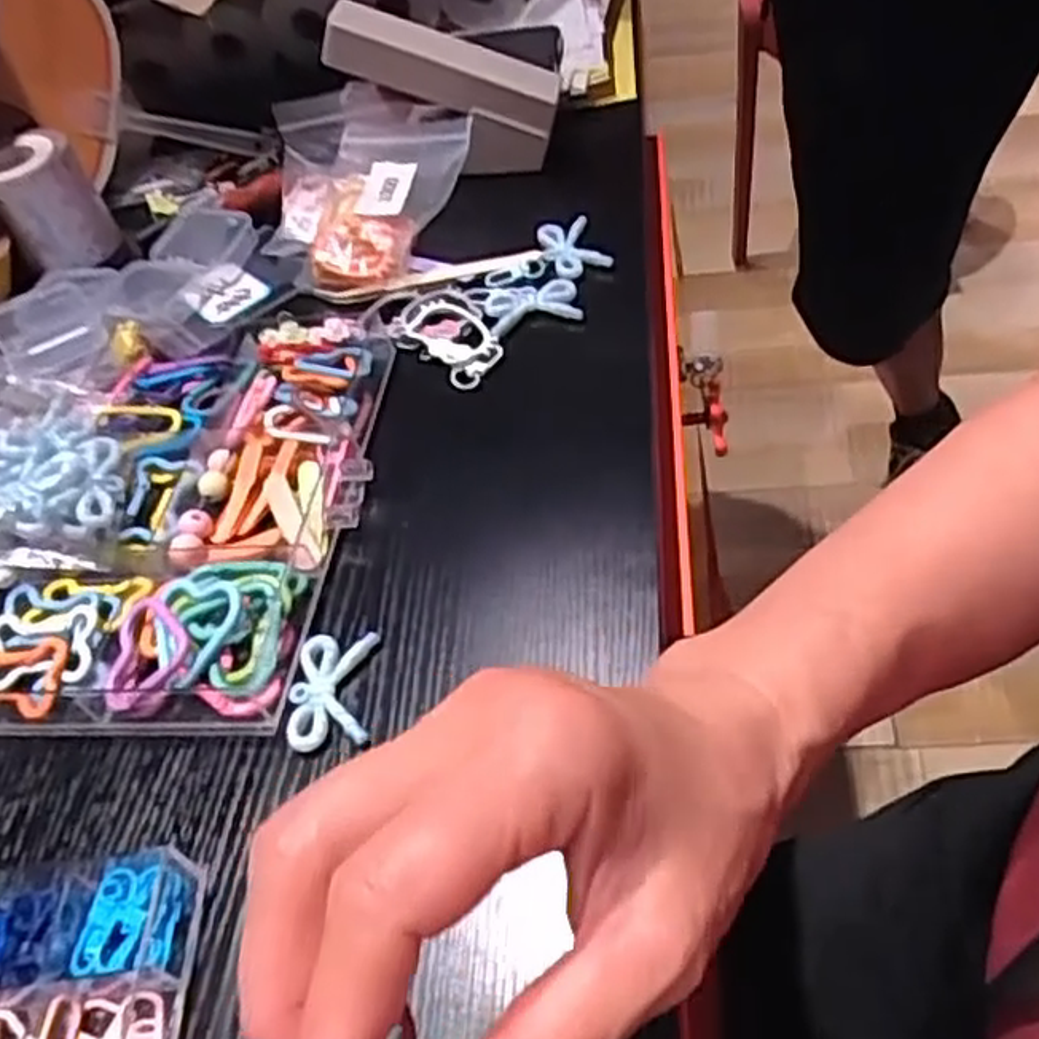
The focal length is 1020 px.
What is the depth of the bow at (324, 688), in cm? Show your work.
Edge pixels: (314, 635), (314, 755)
Physical size ≈ 4.5 cm
Apparent size = 755 - 635 = 120 px
Distance = focal length × physical size / apparent size = 1020 × 4.5 / 120 = 38.2 cm
